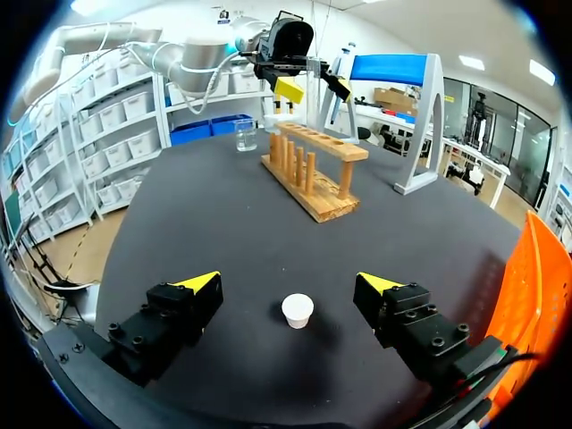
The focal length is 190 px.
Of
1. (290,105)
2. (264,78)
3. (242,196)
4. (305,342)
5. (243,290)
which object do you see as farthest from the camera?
(290,105)

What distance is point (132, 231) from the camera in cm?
21.6

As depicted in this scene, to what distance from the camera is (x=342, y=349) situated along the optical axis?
0.106 m

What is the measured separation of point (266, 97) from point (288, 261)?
240.0 cm

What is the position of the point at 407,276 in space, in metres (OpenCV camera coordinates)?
(0.118, 0.068, 0.155)

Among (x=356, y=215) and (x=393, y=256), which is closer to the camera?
(x=393, y=256)

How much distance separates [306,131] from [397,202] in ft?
0.608

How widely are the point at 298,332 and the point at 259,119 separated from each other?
2.539 meters

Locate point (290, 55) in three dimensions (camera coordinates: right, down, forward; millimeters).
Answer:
(2, -252, 236)

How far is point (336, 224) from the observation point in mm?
228

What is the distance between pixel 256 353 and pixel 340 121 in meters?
3.160

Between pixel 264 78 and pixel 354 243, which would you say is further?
pixel 264 78

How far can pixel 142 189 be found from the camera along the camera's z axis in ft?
1.087

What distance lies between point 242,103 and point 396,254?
8.073 feet

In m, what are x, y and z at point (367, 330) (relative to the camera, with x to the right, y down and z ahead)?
(0.061, 0.096, 0.117)

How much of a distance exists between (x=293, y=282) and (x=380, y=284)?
95mm

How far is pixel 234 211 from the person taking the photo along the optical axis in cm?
25.6

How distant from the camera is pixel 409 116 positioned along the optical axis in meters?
1.679

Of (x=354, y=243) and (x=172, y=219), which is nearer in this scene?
(x=354, y=243)

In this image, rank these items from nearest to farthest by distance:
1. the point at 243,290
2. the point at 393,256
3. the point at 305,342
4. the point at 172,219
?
1. the point at 305,342
2. the point at 243,290
3. the point at 393,256
4. the point at 172,219

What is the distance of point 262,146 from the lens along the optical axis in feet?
1.731

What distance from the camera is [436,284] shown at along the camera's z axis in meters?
0.139

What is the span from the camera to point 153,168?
0.441 m
